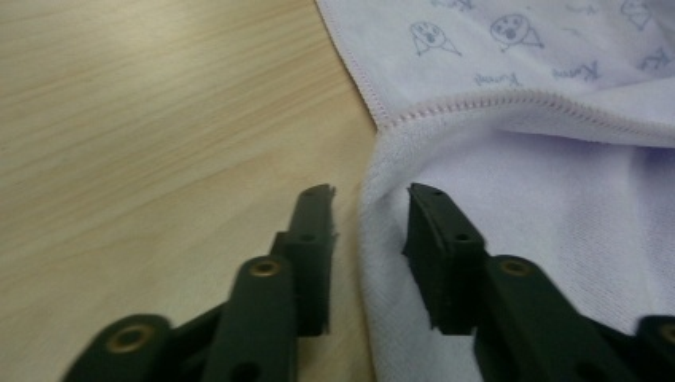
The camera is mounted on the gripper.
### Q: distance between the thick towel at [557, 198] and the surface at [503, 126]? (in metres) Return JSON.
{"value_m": 0.039}

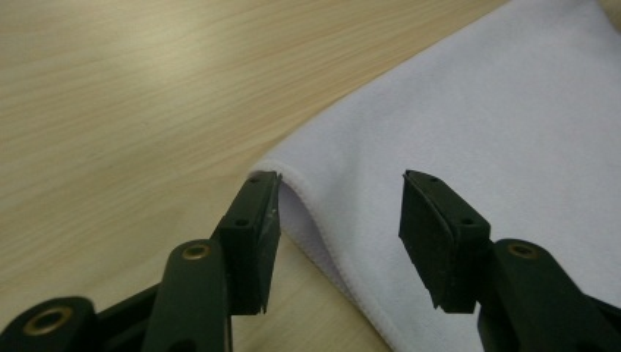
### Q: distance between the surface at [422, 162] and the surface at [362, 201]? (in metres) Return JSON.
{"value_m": 0.050}

